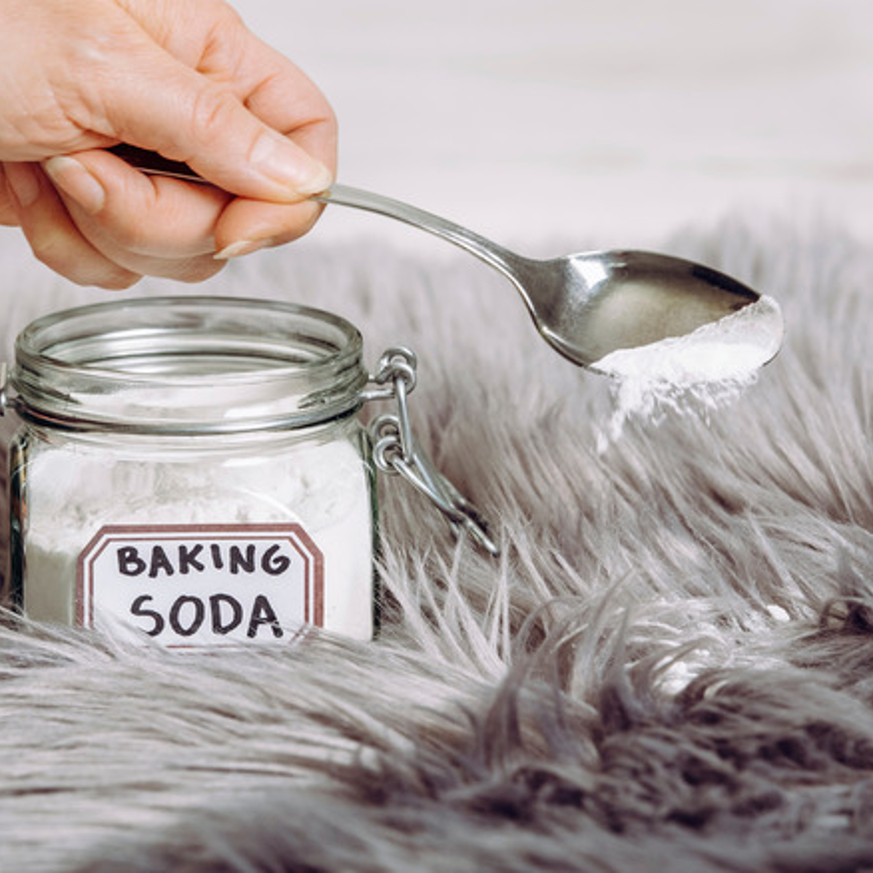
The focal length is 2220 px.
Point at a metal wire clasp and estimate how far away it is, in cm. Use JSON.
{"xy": [409, 451], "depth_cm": 57.1}
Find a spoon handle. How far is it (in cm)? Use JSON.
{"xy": [365, 204], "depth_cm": 59.6}
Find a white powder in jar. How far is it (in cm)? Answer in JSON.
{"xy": [202, 501], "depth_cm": 53.1}
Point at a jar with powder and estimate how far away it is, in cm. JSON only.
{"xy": [106, 473], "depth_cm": 53.7}
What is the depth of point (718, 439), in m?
0.631
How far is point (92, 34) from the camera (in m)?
0.579
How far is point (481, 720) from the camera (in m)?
0.484
